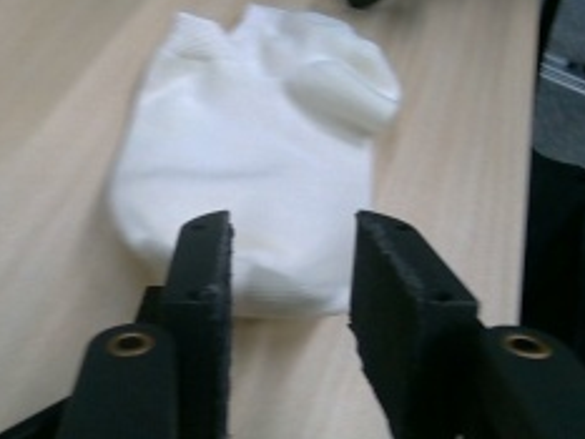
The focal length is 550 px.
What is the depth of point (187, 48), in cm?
19.1
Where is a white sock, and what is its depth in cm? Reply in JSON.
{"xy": [267, 101], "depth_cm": 19.4}
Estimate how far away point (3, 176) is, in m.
0.168
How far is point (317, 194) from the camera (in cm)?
18.1
